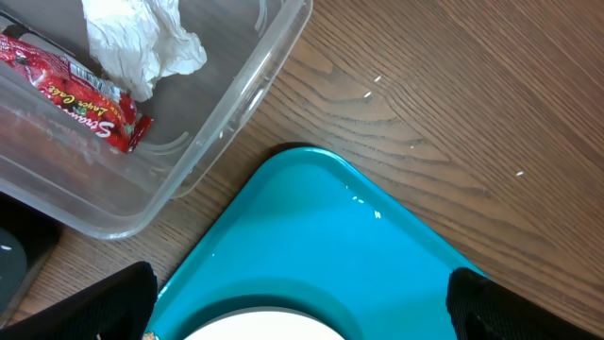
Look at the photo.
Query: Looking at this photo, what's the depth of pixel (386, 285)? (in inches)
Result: Approximately 10.9 inches
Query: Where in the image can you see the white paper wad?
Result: (142, 42)
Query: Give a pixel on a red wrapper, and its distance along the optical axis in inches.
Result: (72, 90), 7.4 inches
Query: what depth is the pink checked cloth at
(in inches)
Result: I'd need a view that shows the pink checked cloth, and this one doesn't.
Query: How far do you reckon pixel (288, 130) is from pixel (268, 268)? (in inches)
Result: Approximately 4.6 inches
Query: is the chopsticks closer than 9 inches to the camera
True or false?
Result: I'd need a view that shows the chopsticks, and this one doesn't.
